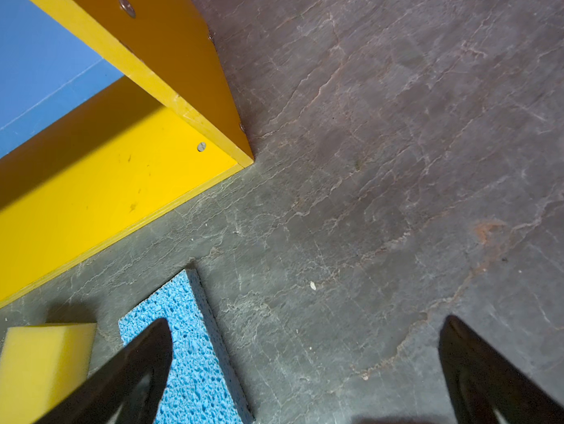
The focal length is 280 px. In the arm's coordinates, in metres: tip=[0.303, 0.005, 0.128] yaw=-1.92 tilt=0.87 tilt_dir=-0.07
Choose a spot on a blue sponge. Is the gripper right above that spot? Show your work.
Blue sponge: at (204, 400)
Where the gripper would land: (352, 315)
Offset right in the picture ≈ -0.110 m
Offset up in the picture ≈ -0.056 m
Picture right, in the arm's axes = (cos(yaw), sin(yaw)) = (cos(-1.92), sin(-1.92)) = (-0.342, -0.940)
Picture up, in the arm's axes = (-sin(yaw), cos(yaw)) = (0.940, -0.342)
Move = offset right * picture right + offset up * picture up = -0.110 * (-0.342, -0.940) + (-0.056) * (0.940, -0.342) = (-0.015, 0.123) m
Goal = tip + move = (0.303, 0.005) + (-0.015, 0.123) = (0.288, 0.128) m
Length of the move = sqrt((-0.015)^2 + 0.123^2) = 0.124 m
Lined up (within 0.02 m)? 0.124 >= 0.02, so no
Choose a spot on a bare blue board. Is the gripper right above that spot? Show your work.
Bare blue board: at (5, 71)
Where the gripper would land: (352, 315)
Offset right in the picture ≈ -0.165 m
Offset up in the picture ≈ 0.120 m
Picture right, in the arm's axes = (cos(yaw), sin(yaw)) = (cos(-1.92), sin(-1.92)) = (-0.342, -0.940)
Picture up, in the arm's axes = (-sin(yaw), cos(yaw)) = (0.940, -0.342)
Move = offset right * picture right + offset up * picture up = -0.165 * (-0.342, -0.940) + 0.120 * (0.940, -0.342) = (0.169, 0.114) m
Goal = tip + move = (0.303, 0.005) + (0.169, 0.114) = (0.472, 0.119) m
Length of the move = sqrt(0.169^2 + 0.114^2) = 0.204 m
Lined up (within 0.02 m)? 0.204 >= 0.02, so no
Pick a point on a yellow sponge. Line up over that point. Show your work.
Yellow sponge: at (46, 353)
Where the gripper would land: (352, 315)
Offset right in the picture ≈ -0.254 m
Offset up in the picture ≈ -0.033 m
Picture right, in the arm's axes = (cos(yaw), sin(yaw)) = (cos(-1.92), sin(-1.92)) = (-0.342, -0.940)
Picture up, in the arm's axes = (-sin(yaw), cos(yaw)) = (0.940, -0.342)
Move = offset right * picture right + offset up * picture up = -0.254 * (-0.342, -0.940) + (-0.033) * (0.940, -0.342) = (0.056, 0.250) m
Goal = tip + move = (0.303, 0.005) + (0.056, 0.250) = (0.359, 0.255) m
Length of the move = sqrt(0.056^2 + 0.250^2) = 0.256 m
Lined up before moving (within 0.02 m)? 0.256 >= 0.02, so no
